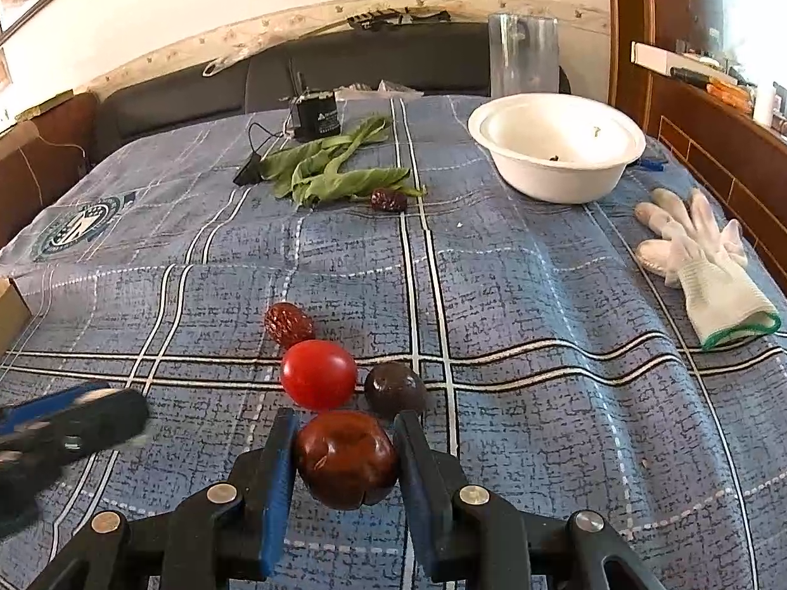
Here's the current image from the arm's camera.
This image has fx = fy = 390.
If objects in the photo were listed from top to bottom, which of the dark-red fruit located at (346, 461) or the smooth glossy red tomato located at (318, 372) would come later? The dark-red fruit
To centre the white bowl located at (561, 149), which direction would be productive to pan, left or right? Right
